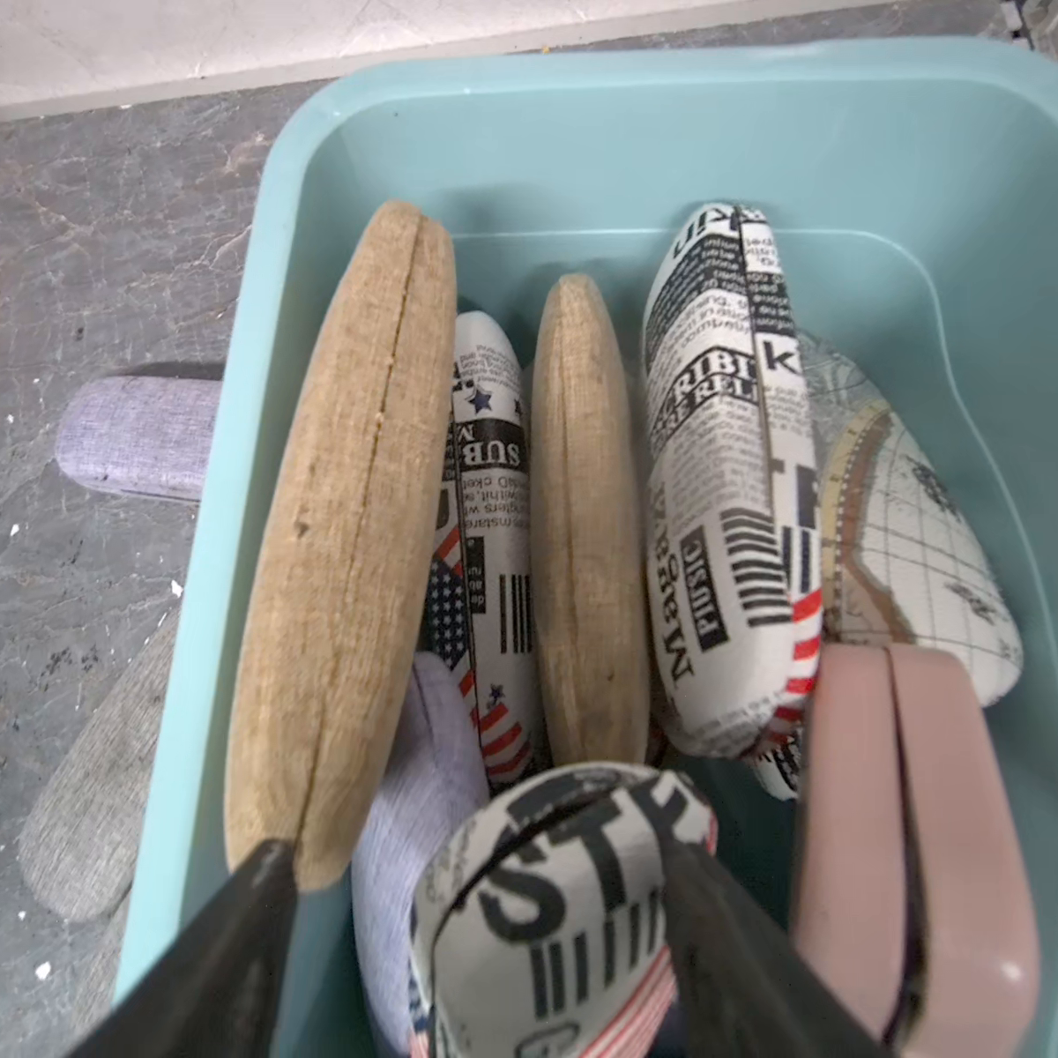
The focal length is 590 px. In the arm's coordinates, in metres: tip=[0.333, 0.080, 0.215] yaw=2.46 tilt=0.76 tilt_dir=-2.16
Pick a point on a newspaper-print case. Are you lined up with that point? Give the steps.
Newspaper-print case: pixel (551, 915)
Where the gripper would land if lowered vertically: (491, 867)
Gap right in the image ≈ 0.009 m
Gap up in the image ≈ -0.007 m
Image right, in the arm's axes = (cos(yaw), sin(yaw)) = (cos(2.46), sin(2.46)) = (-0.777, 0.630)
Image up, in the arm's axes = (-sin(yaw), cos(yaw)) = (-0.630, -0.777)
Move = gap right * image right + gap up * image up = 0.009 * (-0.777, 0.630) + (-0.007) * (-0.630, -0.777) = (-0.003, 0.011) m
New position = tip + move = (0.333, 0.080) + (-0.003, 0.011) = (0.330, 0.091) m
Distance to move = sqrt((-0.003)^2 + 0.011^2) = 0.011 m
Lined up (within 0.02 m)? 0.011 < 0.02, so yes
